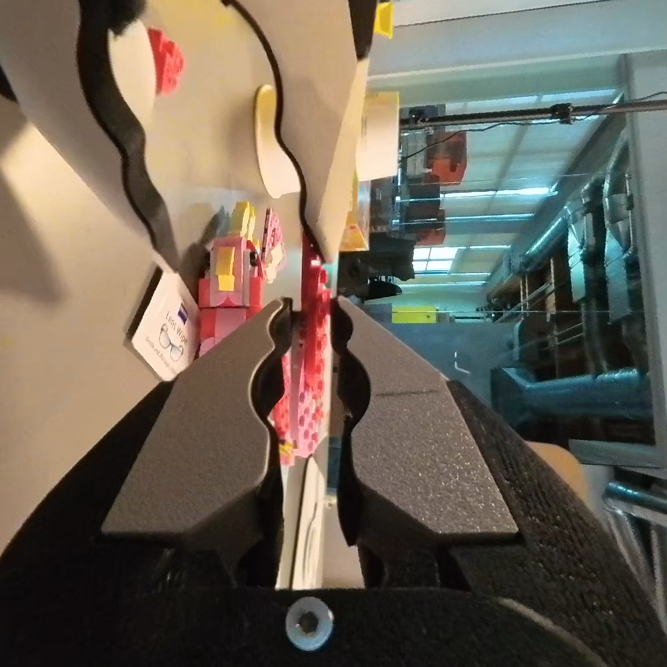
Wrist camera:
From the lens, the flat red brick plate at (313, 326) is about 0.133m away.
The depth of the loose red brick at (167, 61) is 0.184m.
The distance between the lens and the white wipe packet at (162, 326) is 0.190m.
